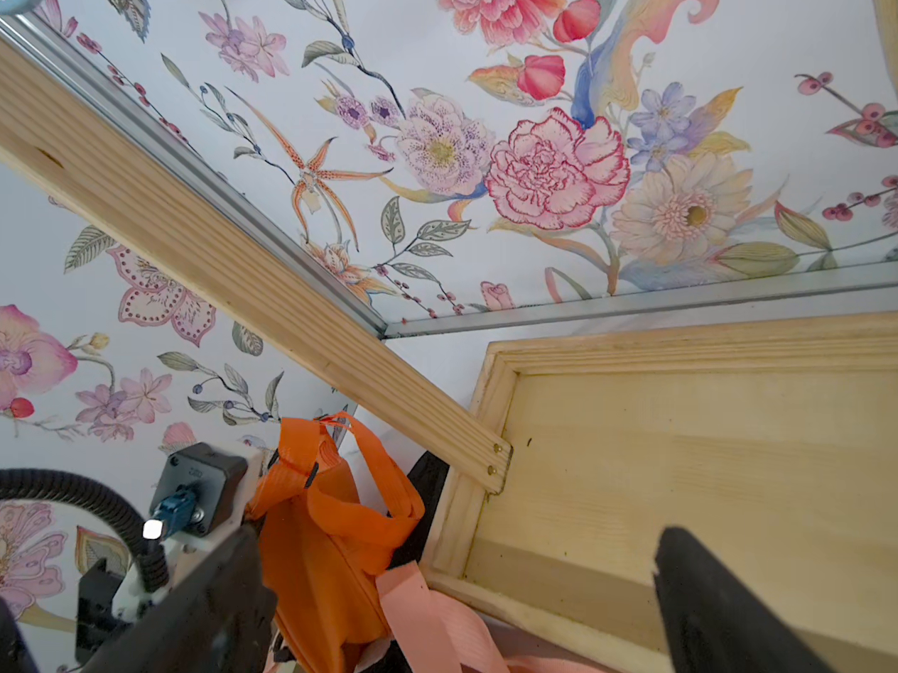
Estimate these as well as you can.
> What move in the plane perpendicular to the gripper's axis makes the tool tip face the bag near 332,619 head-on in centimeters? Leave out the unit. Count right and down as positive.
(-9.3, 27.2)
> If the hand keeps moving straight where it points, how far until the fingertips are level with the bag near 332,619 in centimeters? Leave out the unit.
14.8
